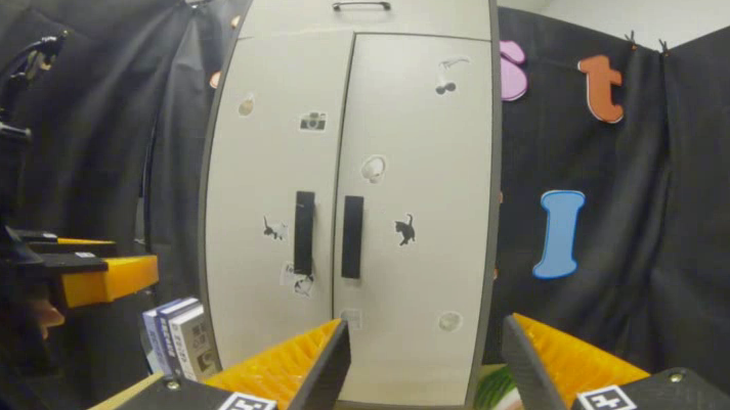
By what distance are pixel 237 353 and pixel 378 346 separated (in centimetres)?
27.8

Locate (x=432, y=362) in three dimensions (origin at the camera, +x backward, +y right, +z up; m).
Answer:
(-0.513, 0.107, -0.319)

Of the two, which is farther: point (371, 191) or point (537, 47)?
point (537, 47)

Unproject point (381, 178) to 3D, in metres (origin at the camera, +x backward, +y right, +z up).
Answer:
(-0.527, 0.026, 0.048)

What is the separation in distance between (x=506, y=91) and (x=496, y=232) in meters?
0.588

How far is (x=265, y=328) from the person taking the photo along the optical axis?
542 mm

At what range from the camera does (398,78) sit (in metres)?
0.528

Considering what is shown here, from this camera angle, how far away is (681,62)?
2.275 ft

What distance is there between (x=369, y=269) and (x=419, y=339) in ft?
0.545

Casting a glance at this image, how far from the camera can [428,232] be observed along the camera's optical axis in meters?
0.518

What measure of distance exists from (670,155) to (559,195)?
20.63 inches

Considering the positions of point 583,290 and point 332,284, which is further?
point 583,290

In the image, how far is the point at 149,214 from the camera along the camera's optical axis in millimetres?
917

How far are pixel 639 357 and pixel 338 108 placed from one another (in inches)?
51.99

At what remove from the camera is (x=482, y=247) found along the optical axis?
1.680 feet

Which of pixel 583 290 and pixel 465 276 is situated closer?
pixel 465 276

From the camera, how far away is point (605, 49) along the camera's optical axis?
828mm

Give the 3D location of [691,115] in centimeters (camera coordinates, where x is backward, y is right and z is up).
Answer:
(-67.5, 112.4, 34.7)

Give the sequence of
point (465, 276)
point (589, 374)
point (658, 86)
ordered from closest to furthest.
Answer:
point (589, 374), point (465, 276), point (658, 86)

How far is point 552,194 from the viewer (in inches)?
34.06

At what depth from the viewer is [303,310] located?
53.4cm

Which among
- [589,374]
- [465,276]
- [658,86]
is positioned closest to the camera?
[589,374]

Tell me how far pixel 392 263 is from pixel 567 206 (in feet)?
2.193
